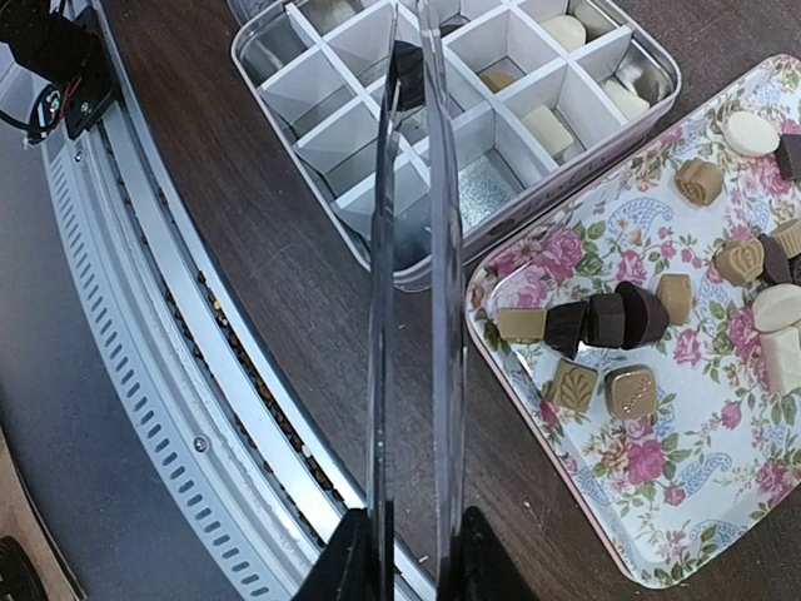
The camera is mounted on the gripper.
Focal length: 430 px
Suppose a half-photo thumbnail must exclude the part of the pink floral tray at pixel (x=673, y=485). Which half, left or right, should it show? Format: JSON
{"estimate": "left"}
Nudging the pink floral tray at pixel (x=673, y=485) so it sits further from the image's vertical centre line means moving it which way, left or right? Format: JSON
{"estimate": "right"}
